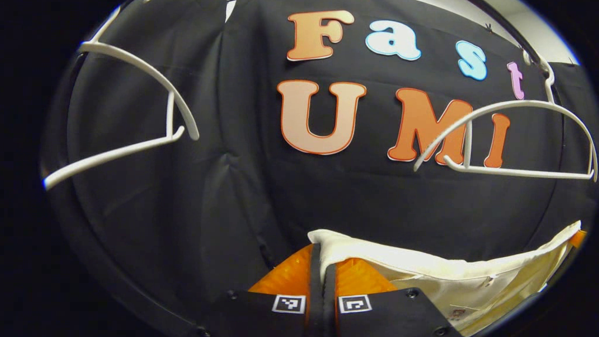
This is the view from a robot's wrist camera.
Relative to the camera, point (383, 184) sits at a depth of 26.3 inches.
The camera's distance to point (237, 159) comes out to 30.5 inches.
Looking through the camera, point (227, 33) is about 23.2 inches away.
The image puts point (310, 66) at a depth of 23.4 inches.
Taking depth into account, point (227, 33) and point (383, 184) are 40.0 inches apart.
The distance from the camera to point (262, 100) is 28.1 inches.
